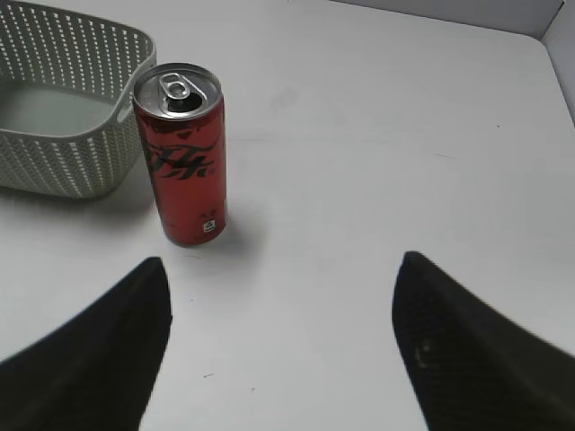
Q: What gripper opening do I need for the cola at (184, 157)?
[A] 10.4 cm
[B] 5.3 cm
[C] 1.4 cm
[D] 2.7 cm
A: [B] 5.3 cm
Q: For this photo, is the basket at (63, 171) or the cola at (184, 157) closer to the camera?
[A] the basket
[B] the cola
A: [B] the cola
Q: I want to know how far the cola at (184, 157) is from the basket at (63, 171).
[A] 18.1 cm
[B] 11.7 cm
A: [B] 11.7 cm
